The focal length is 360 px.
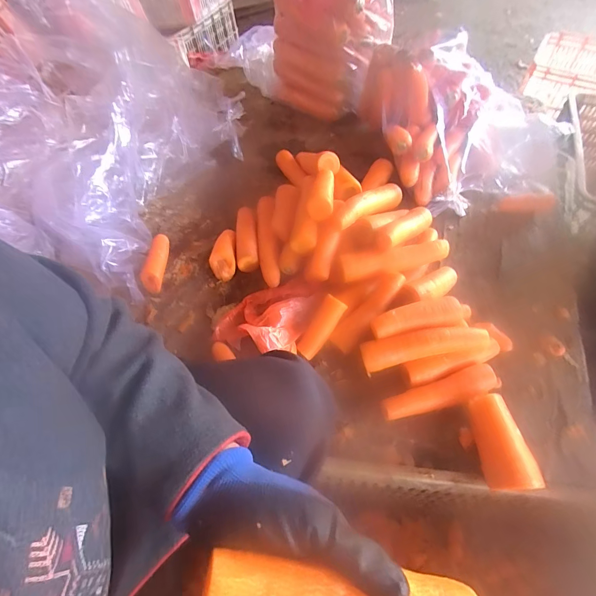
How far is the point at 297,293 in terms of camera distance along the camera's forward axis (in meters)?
0.588

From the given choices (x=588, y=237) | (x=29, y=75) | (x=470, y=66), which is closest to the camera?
(x=29, y=75)

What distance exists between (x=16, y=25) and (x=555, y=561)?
1421 millimetres

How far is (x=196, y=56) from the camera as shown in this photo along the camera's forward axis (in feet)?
4.271

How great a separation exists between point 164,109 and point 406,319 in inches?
25.68

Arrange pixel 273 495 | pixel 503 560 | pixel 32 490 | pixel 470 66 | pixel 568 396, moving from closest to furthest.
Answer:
pixel 32 490 → pixel 273 495 → pixel 568 396 → pixel 503 560 → pixel 470 66

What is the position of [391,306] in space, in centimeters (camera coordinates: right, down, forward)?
(14.0, 1.3, 52.9)

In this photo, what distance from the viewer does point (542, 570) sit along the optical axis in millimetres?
568

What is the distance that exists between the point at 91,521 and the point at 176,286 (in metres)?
0.454

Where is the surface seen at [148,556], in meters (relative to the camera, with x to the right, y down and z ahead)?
(-0.132, 0.228, 0.313)

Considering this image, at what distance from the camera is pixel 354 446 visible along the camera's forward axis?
0.479 m

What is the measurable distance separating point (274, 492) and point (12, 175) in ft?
2.436

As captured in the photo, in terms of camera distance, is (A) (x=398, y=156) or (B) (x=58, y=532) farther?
(A) (x=398, y=156)

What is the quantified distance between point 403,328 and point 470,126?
0.447 meters

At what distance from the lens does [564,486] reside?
0.440 m

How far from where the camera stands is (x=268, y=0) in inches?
84.52

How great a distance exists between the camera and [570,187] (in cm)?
74.2

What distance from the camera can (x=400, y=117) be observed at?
2.451ft

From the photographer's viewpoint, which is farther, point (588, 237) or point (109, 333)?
point (588, 237)

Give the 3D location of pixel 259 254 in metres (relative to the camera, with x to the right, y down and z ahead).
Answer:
(-0.067, -0.077, 0.625)

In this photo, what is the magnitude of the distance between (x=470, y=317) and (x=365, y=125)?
23.72 inches

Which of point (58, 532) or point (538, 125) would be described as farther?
point (538, 125)

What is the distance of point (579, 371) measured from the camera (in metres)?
0.521
